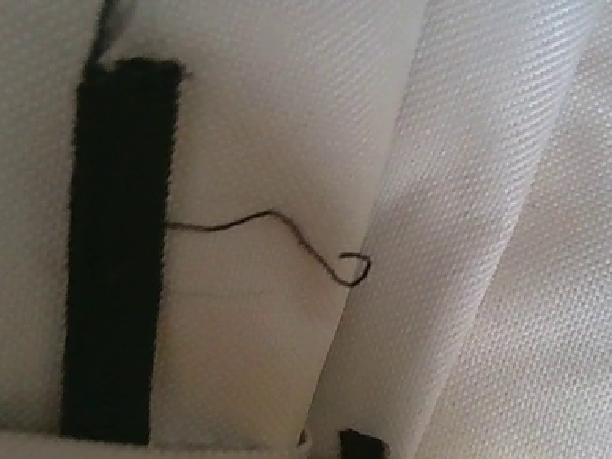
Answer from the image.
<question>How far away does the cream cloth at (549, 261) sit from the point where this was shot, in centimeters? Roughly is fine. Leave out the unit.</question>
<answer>9</answer>
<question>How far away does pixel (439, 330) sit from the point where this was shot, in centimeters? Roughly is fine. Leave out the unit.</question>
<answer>8</answer>
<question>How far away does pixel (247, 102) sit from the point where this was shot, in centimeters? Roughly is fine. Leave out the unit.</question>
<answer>7</answer>
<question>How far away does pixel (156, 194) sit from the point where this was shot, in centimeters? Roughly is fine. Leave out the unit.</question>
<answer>7</answer>
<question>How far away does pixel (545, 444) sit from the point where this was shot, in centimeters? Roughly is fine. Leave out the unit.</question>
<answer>9</answer>
